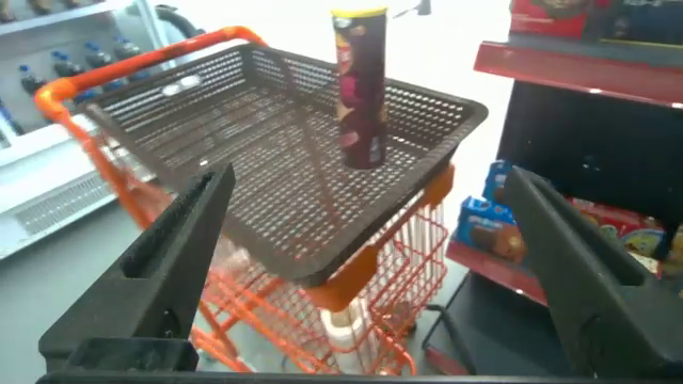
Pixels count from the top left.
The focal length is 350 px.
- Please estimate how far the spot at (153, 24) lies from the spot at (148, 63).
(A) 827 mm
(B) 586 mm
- A
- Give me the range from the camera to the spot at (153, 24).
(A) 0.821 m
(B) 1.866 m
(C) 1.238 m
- C
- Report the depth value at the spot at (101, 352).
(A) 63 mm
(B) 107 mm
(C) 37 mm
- A
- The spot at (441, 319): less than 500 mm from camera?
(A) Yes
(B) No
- B
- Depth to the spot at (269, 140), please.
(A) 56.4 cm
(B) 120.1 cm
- A
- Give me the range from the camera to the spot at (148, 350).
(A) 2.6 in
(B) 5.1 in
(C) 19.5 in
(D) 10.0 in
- A
